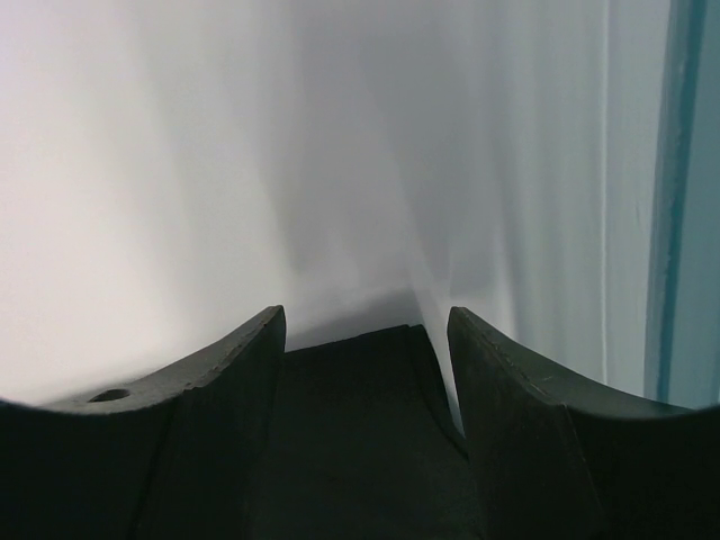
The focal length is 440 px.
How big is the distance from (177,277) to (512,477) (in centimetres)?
17.2

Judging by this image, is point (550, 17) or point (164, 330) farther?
point (164, 330)

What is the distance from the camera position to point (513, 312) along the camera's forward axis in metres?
0.190

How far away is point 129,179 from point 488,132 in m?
0.158

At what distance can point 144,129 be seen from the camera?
0.187 metres

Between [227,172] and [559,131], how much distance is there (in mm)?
137

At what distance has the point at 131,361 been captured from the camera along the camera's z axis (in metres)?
0.227

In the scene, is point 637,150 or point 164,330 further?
point 164,330

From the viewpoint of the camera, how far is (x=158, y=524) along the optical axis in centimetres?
6.9

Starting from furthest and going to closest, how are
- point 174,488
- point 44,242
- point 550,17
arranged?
point 44,242 > point 550,17 > point 174,488

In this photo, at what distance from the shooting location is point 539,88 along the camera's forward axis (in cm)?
16.1

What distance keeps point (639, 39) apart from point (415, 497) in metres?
0.216

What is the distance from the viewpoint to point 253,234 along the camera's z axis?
7.68 inches

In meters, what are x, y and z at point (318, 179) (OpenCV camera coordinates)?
(-0.019, -0.042, 0.184)

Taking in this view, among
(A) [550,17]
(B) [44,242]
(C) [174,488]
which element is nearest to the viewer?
(C) [174,488]

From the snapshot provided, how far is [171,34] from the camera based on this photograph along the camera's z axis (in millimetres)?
173

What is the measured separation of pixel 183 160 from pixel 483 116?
0.419ft

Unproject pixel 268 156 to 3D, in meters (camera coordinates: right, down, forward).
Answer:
(-0.041, -0.051, 0.183)

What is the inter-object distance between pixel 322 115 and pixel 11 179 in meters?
0.155

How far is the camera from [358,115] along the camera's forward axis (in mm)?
173

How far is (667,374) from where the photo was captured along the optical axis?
18.9cm

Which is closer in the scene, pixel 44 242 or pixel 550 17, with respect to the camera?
pixel 550 17

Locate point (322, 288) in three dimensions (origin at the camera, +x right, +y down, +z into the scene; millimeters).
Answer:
(-19, 5, 199)
